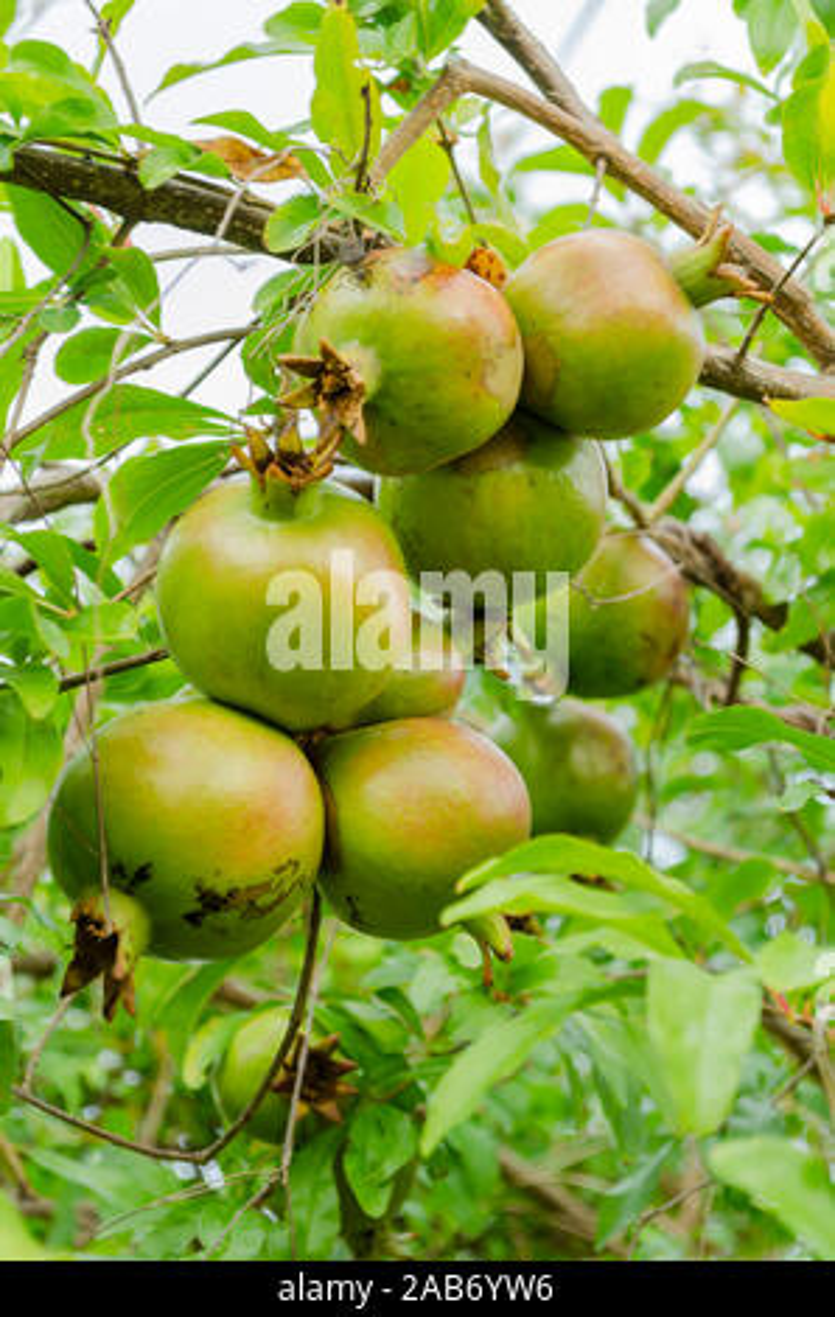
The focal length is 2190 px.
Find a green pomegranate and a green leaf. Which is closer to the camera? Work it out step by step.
Green pomegranate: at (183, 836), depth ≈ 60.6 cm
Green leaf: at (598, 867), depth ≈ 51.9 cm
Depths: 51.9 < 60.6
Closer to the camera: green leaf
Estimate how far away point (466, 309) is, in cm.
61.8
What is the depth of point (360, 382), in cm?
60.6
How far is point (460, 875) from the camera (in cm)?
63.4
